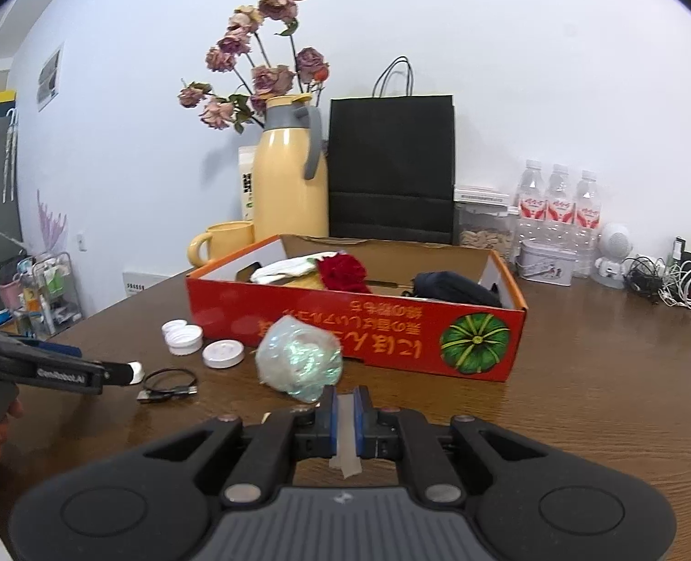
What's the distance to the spot at pixel (547, 121) from the camera position?
Options: 57.0cm | 101.6cm | 31.9cm | 181.3cm
Answer:
57.0cm
Find the distance between the spot at pixel (381, 318) and the spot at pixel (97, 136).
Options: 146.2cm | 81.1cm
Answer:
146.2cm
Please report the distance between the lens and the spot at pixel (97, 136).
Options: 170.2cm | 276.1cm | 104.9cm | 448.1cm
Answer:
104.9cm
Figure out the depth difference between the spot at pixel (158, 300) and the closer spot at pixel (381, 318)
Options: 37.4cm | 18.7cm
Answer:
18.7cm
From this vantage point, how far off is the spot at pixel (248, 120)?
Options: 65.2cm | 106.2cm
Answer:
65.2cm
Could you work out the distance between the spot at pixel (248, 120) and the spot at pixel (547, 121)?
Options: 63.3cm | 43.4cm | 20.4cm | 29.8cm
Answer:
63.3cm
